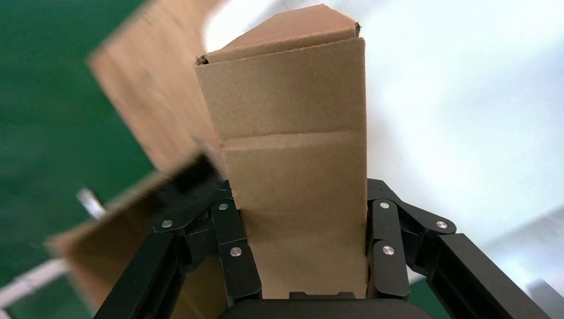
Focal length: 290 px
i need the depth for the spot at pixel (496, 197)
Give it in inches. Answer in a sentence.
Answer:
Seen from the camera, the spot at pixel (496, 197) lies at a depth of 18.1 in.
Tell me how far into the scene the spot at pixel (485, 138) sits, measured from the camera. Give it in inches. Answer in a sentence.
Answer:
The spot at pixel (485, 138) is at a depth of 17.1 in.
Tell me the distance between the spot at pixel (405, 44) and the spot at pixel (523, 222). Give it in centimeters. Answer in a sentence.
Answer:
The estimated distance from the spot at pixel (523, 222) to the spot at pixel (405, 44) is 34.6 cm.
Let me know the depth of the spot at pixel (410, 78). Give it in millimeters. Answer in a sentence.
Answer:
From where the picture was taken, the spot at pixel (410, 78) is about 423 mm away.
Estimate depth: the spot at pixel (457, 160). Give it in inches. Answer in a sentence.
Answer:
From the viewpoint of this photo, the spot at pixel (457, 160) is 17.7 in away.
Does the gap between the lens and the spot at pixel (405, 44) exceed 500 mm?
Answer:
No
